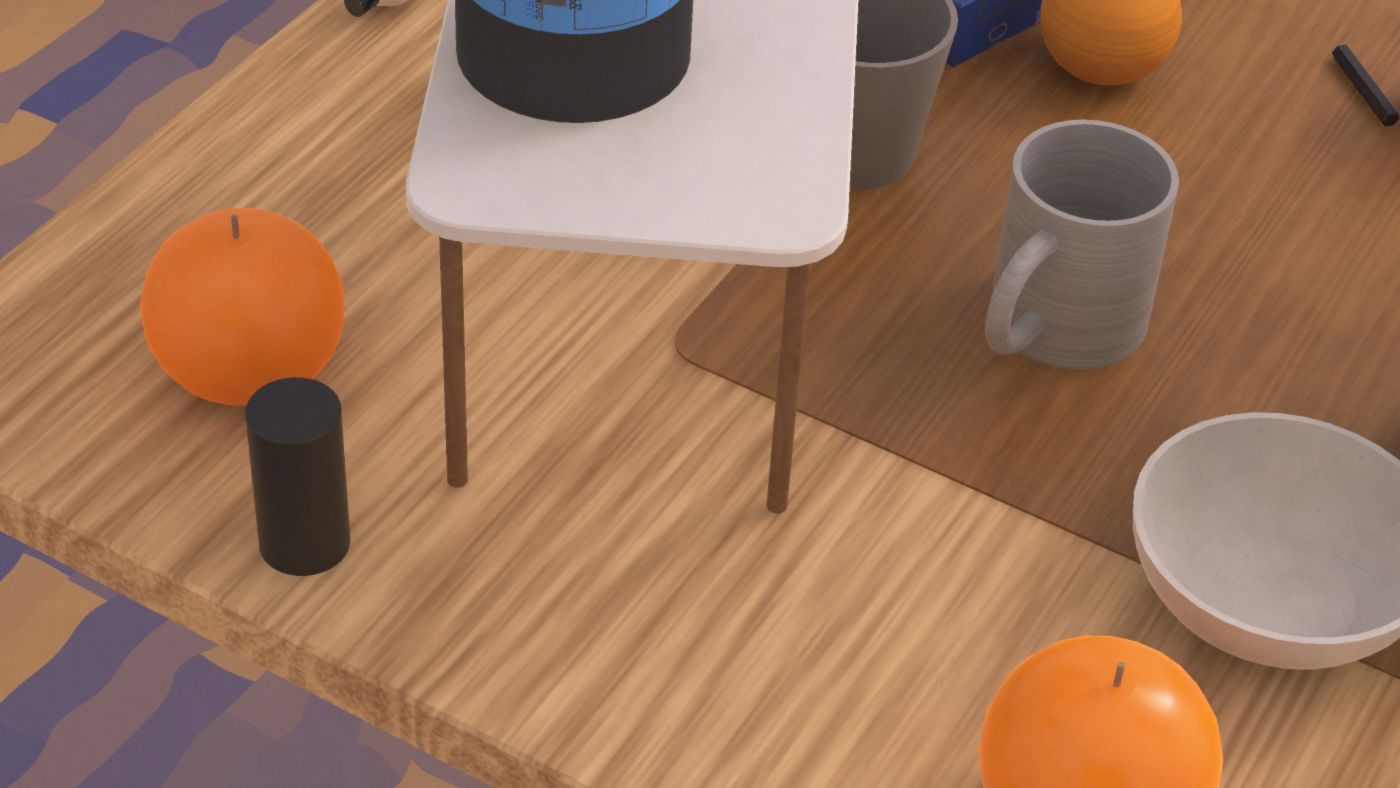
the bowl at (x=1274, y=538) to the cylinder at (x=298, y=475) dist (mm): 376
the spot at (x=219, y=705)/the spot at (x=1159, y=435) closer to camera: spot at (x=1159, y=435)
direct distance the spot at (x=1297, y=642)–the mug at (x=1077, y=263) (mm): 194
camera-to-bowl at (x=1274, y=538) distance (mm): 1042
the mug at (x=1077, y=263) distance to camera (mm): 1072
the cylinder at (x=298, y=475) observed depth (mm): 975
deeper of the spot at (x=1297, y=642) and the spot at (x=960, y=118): spot at (x=960, y=118)
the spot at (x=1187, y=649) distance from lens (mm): 1007
